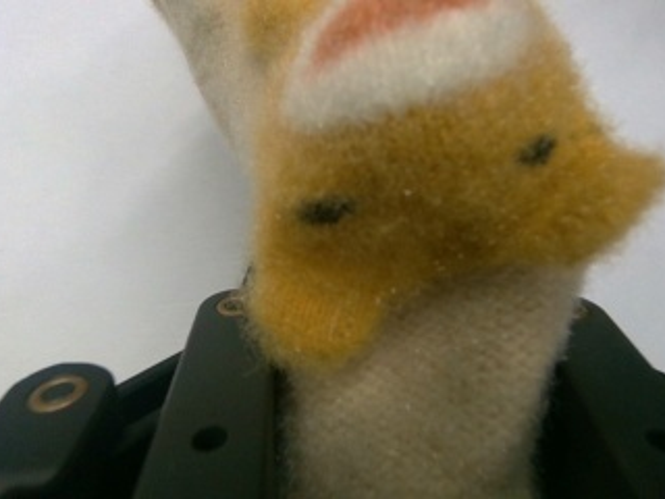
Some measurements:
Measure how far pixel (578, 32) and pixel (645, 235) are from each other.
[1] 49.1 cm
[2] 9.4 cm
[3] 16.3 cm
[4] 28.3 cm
2
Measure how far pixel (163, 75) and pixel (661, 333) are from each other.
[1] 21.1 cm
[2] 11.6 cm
1
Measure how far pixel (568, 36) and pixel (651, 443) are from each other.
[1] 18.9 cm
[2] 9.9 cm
1
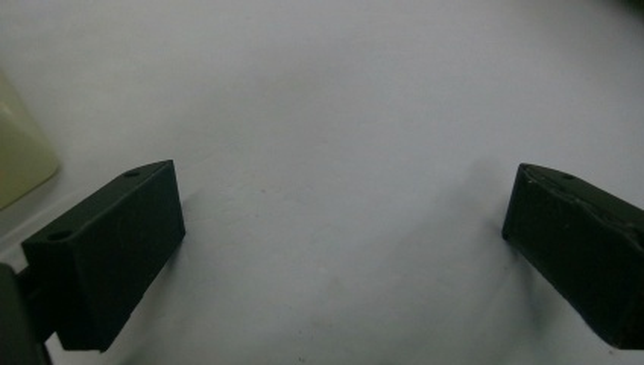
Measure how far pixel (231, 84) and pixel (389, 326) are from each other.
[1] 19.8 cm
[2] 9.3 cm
2
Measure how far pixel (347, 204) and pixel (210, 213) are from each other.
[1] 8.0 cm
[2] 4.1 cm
2
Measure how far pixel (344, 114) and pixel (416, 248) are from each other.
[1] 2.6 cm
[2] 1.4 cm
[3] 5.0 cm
3
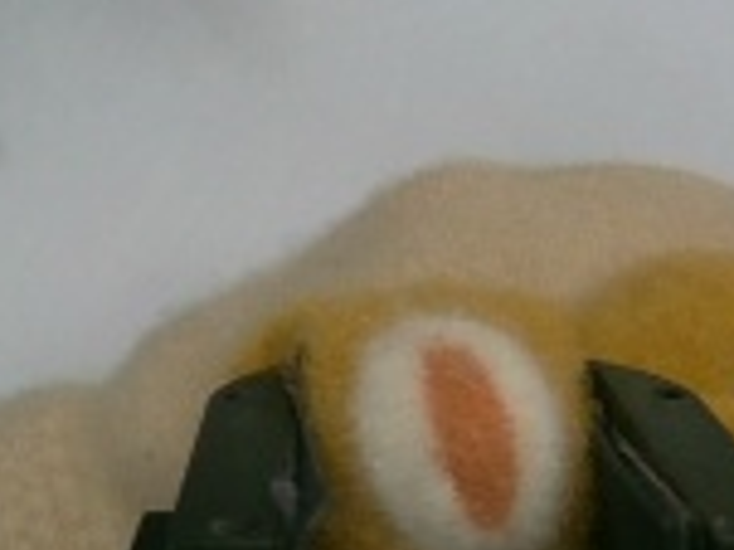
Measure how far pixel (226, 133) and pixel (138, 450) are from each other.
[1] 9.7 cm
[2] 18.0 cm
1
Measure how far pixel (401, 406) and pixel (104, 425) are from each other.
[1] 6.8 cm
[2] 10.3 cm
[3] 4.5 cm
1
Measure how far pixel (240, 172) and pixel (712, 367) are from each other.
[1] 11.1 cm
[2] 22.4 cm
1
